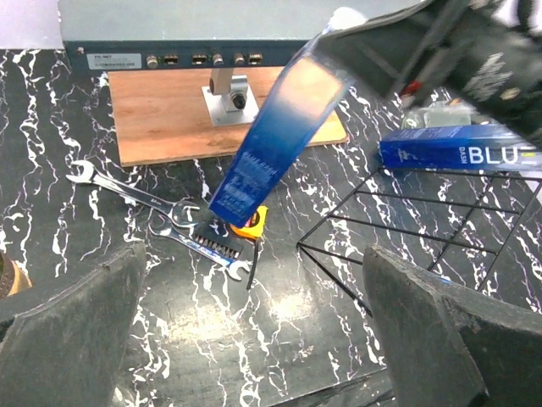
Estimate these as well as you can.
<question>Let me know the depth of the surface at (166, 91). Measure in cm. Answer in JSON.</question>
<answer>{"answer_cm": 69.2}</answer>
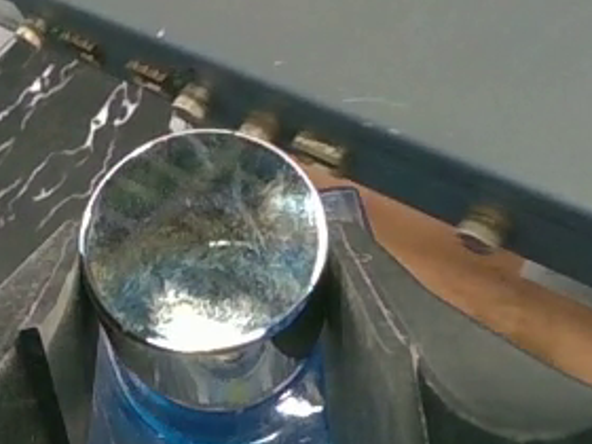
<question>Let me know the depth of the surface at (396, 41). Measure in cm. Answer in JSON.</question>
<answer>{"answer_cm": 23.4}</answer>
